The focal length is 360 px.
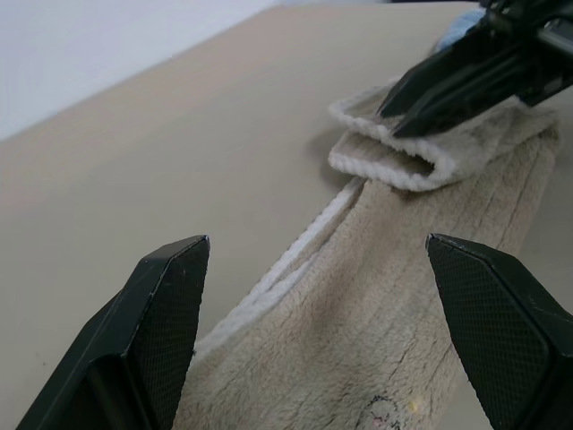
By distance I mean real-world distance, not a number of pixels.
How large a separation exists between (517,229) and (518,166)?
0.054m

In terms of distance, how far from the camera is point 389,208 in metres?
0.202

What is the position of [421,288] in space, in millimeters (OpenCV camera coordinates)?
(63, 34, 165)

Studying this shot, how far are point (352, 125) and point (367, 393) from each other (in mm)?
162

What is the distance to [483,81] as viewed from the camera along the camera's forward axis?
0.177m

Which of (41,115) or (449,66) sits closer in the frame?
(449,66)

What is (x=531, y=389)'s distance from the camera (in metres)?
0.060

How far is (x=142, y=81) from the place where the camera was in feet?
1.615

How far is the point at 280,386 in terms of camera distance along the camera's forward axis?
0.142 m

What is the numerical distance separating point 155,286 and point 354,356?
10.6 centimetres

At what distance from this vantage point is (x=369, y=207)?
199 millimetres

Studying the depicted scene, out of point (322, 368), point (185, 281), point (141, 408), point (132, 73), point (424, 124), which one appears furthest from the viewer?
point (132, 73)

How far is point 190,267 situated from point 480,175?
193 millimetres

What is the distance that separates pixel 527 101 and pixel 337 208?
0.391ft

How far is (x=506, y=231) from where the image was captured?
0.183m

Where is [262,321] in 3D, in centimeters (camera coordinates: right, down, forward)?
(-1.1, 4.9, 16.5)

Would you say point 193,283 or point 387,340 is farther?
point 387,340

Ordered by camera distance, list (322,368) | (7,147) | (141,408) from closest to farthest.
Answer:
(141,408), (322,368), (7,147)

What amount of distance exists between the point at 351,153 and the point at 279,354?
138mm

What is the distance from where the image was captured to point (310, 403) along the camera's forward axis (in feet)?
0.446

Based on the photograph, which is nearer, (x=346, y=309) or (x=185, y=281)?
(x=185, y=281)

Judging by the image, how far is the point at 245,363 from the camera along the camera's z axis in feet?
0.494

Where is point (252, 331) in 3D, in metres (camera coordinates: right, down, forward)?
(-0.016, 0.053, 0.162)
